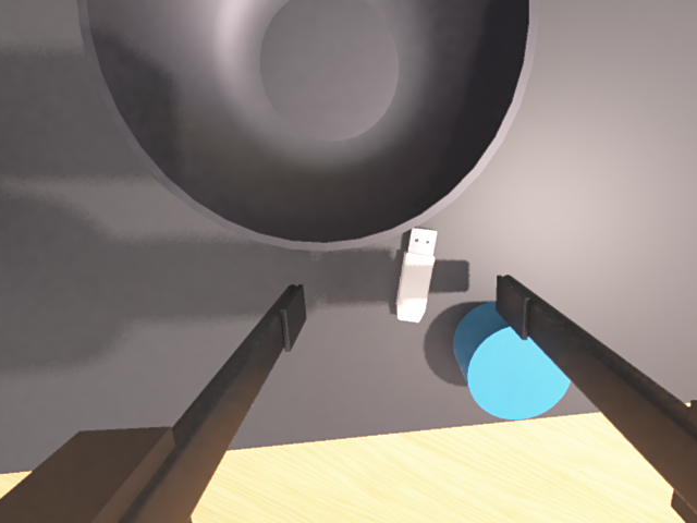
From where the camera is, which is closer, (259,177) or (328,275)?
(259,177)

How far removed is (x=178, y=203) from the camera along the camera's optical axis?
0.567 feet

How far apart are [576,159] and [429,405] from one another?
0.480 ft

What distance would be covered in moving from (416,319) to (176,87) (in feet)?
0.460

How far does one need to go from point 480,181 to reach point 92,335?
212 millimetres

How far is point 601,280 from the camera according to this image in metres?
0.160

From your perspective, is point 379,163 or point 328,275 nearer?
point 379,163

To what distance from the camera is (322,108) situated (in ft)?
0.499

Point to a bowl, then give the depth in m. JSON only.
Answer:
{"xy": [313, 106], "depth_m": 0.152}

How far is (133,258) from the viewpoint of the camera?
181mm

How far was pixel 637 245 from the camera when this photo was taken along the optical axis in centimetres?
15.4

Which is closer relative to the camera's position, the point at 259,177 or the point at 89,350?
the point at 259,177

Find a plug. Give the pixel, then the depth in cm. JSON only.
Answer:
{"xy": [416, 275], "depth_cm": 16.0}

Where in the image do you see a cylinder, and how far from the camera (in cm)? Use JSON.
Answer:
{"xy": [505, 367], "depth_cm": 14.3}

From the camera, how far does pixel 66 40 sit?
0.161m

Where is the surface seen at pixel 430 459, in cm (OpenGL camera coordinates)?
(4.9, -11.4, -19.3)

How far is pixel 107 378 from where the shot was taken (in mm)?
199

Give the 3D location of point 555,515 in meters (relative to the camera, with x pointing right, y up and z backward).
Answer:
(0.127, -0.154, -0.194)

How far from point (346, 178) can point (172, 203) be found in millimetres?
86

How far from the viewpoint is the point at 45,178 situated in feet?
0.578
